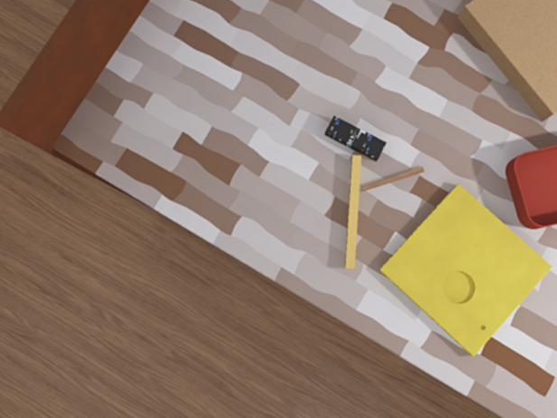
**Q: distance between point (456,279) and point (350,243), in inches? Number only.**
6.7

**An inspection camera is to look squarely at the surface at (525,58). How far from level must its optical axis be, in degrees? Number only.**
90

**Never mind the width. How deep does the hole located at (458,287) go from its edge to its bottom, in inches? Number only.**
0.2

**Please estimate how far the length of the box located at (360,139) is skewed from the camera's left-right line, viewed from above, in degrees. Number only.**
28

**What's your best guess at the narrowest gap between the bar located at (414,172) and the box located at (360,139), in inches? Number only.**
1.2

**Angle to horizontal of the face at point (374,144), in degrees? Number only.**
0

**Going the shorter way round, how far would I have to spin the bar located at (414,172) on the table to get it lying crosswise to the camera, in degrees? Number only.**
18

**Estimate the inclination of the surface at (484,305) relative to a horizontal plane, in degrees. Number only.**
0

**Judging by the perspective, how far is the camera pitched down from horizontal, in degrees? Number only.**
82

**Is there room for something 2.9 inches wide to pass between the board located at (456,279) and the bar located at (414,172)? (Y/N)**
N.

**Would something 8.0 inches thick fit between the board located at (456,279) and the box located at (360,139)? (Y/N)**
N.

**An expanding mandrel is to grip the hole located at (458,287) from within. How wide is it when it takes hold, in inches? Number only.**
1.9

